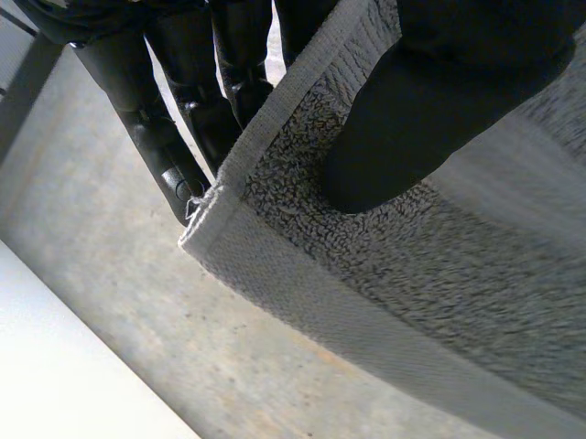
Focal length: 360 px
- Which is farther from the spot the photo was taken from, point [117, 283] or point [280, 380]?
A. point [117, 283] B. point [280, 380]
- A. point [117, 283]
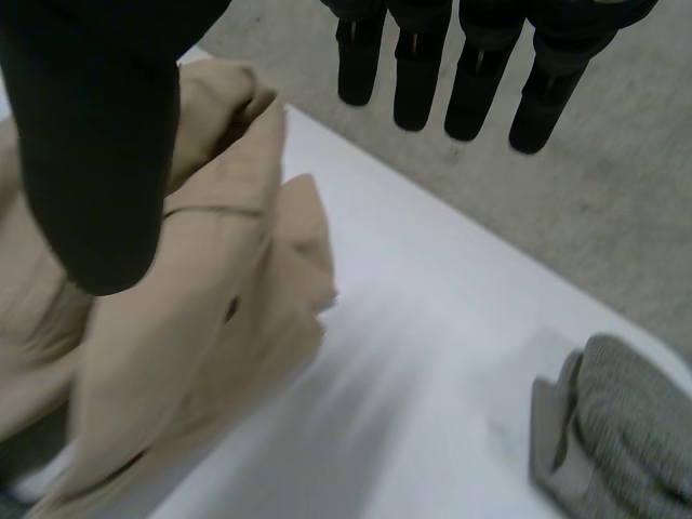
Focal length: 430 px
- Which is farther from the spot the photo was taken from, point [482, 425] or point [675, 117]?
A. point [482, 425] B. point [675, 117]
- B. point [675, 117]
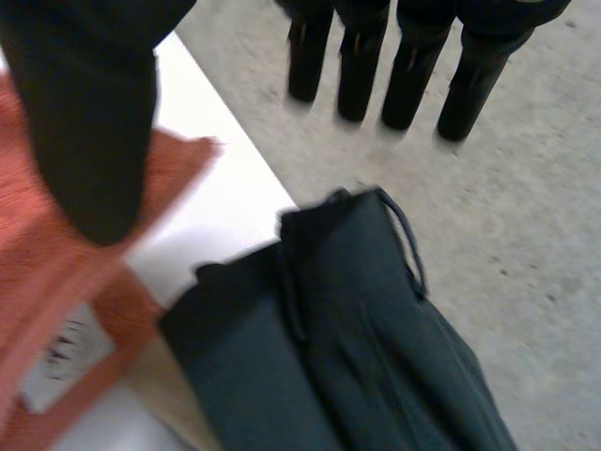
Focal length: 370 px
- Which is farther from the spot the photo was taken from, the dark garment at [357, 348] or point [444, 256]?
A. the dark garment at [357, 348] B. point [444, 256]
- B. point [444, 256]
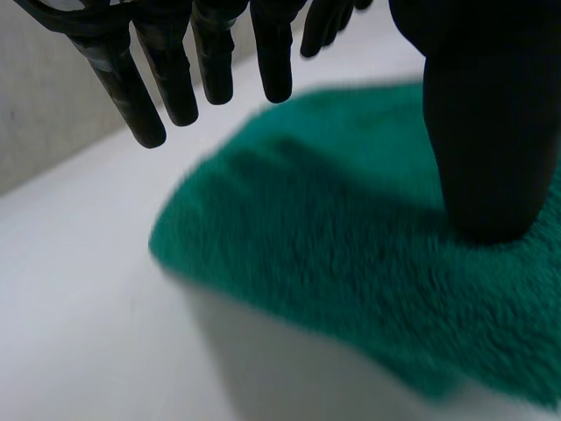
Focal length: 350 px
- Which is farther from the spot the photo was taken from, point [166, 160] or point [234, 31]?
A. point [166, 160] B. point [234, 31]
- B. point [234, 31]
